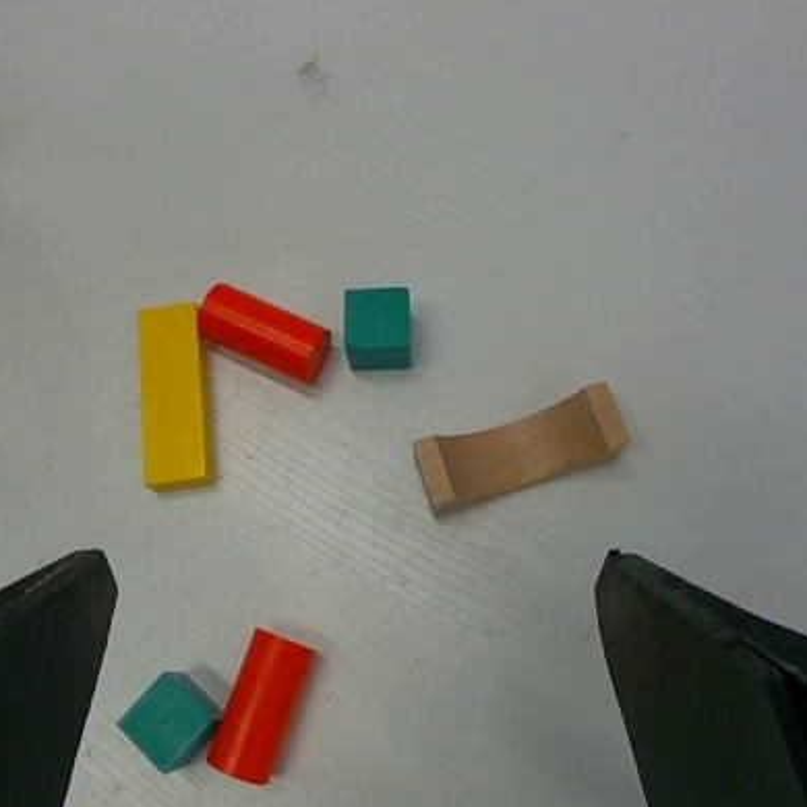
### In image coordinates where y increases downward, which object has the bigger y value: the red cylinder at (253, 729) or the yellow block at (174, 365)?
The red cylinder

### Relative to the teal cube at (174, 716), is a rightward gripper move in the camera view a move away from or toward it?
Away from

### In top-left-origin pixel coordinates, is the y of the yellow block at (174, 365) minus the y of the red cylinder at (253, 729) negative or positive?
Negative

### Which direction, right or left, would a camera pan that heads away from the teal cube at (174, 716)?
Right

